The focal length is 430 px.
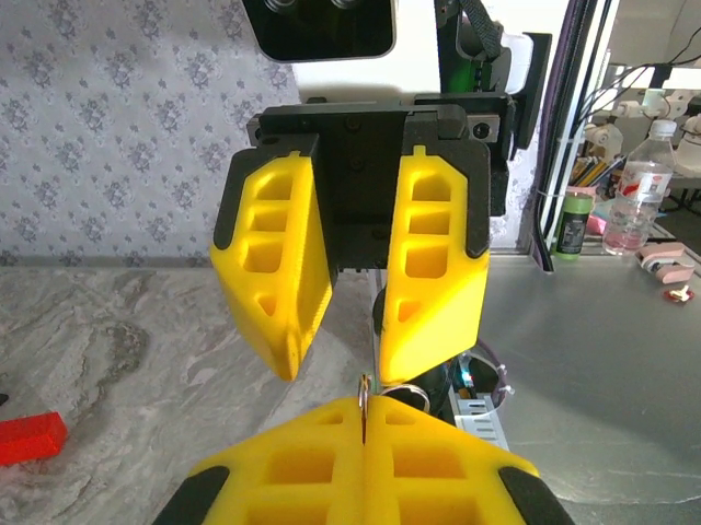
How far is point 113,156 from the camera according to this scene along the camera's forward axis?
68.5cm

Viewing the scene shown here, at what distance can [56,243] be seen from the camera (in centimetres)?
76.4

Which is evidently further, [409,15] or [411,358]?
[409,15]

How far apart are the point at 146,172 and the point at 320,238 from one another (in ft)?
2.174

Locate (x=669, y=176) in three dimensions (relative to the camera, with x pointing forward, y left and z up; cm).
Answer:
(68.6, -50.7, 14.0)

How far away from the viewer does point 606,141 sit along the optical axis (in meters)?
1.043

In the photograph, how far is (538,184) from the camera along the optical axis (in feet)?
2.294

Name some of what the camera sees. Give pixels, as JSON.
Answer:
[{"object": "keyring", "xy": [363, 392]}]

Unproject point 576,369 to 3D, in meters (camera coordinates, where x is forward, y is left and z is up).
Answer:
(0.519, -0.269, -0.129)

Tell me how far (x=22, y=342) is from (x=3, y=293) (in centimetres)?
14.2

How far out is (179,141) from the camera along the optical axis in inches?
26.50

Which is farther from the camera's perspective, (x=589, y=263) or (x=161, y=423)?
(x=589, y=263)

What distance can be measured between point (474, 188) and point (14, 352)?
0.629 meters

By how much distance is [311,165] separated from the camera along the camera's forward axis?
13.2 cm

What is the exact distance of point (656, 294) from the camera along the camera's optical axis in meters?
0.655

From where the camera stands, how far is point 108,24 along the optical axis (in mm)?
589

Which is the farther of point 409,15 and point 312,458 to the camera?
point 409,15

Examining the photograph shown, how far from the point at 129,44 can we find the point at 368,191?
618 millimetres
